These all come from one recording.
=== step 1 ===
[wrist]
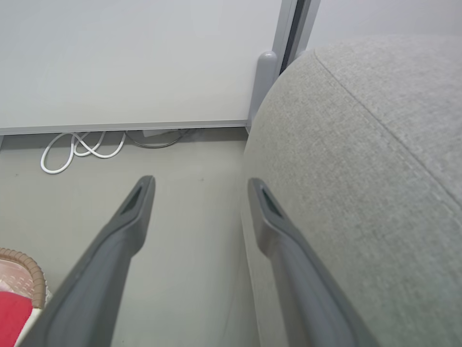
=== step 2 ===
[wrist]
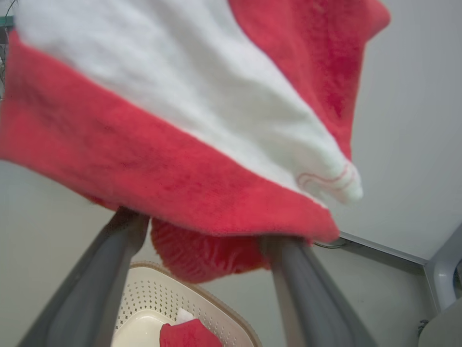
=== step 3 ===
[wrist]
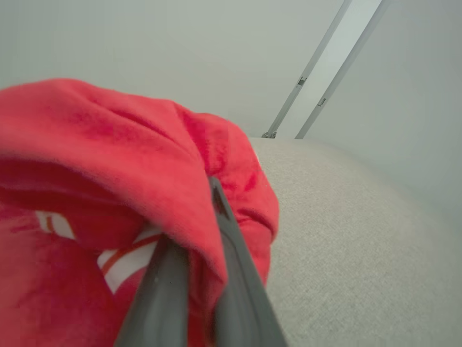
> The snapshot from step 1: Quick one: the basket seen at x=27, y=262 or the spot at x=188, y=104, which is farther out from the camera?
spot at x=188, y=104
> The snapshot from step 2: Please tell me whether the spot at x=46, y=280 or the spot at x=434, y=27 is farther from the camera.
spot at x=46, y=280
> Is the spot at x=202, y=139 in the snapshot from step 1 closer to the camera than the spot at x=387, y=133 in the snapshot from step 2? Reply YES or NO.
NO
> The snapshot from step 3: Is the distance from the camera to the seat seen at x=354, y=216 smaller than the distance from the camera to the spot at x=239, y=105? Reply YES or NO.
YES
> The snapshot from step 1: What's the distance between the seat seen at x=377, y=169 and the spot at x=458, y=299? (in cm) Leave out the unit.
6.2
